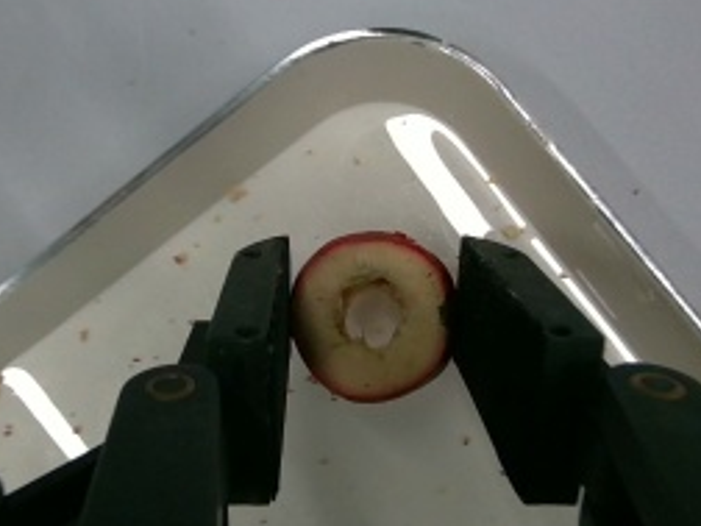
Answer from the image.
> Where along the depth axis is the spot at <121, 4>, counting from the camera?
13.9 centimeters
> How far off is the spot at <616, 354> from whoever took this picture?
12.0 centimeters
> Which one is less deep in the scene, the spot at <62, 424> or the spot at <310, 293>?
the spot at <310, 293>
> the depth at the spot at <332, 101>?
12.6 centimeters
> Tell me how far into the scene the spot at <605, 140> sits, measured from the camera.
12.5 centimeters
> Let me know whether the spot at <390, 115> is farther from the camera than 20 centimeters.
no
